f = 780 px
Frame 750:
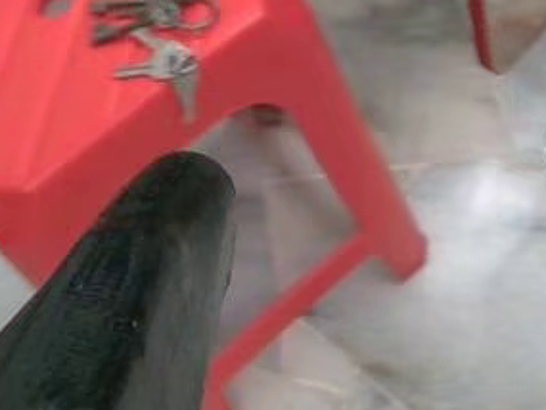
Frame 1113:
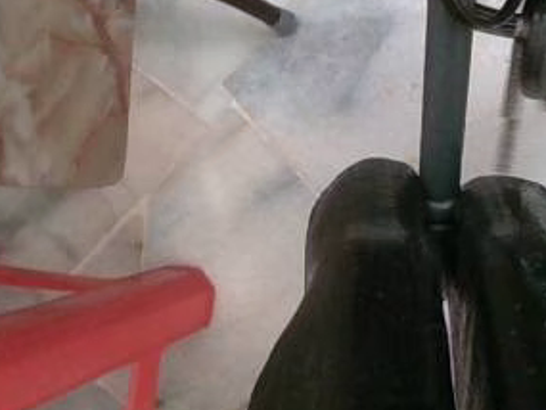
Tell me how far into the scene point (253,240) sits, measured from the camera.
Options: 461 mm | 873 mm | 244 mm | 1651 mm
873 mm

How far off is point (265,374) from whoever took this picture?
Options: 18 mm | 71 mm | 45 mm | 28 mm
71 mm

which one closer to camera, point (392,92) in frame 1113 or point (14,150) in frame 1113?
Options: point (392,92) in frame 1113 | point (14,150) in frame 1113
point (14,150) in frame 1113

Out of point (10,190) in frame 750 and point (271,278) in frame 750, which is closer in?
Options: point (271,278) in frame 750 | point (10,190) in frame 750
point (10,190) in frame 750

